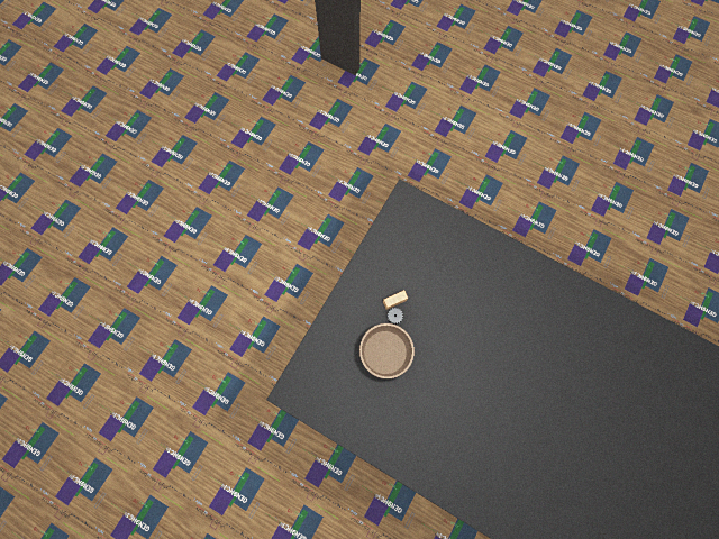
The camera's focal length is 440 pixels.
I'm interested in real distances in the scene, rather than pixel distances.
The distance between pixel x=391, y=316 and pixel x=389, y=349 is 0.086 meters.
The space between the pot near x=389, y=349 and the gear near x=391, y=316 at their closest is 0.013 meters.
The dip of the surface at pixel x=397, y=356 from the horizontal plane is 0 deg.
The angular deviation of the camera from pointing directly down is 14 deg.
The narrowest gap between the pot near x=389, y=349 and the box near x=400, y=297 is 0.045 meters.
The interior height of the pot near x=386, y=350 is 0.067 meters.
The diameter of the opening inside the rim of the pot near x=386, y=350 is 0.121 meters.
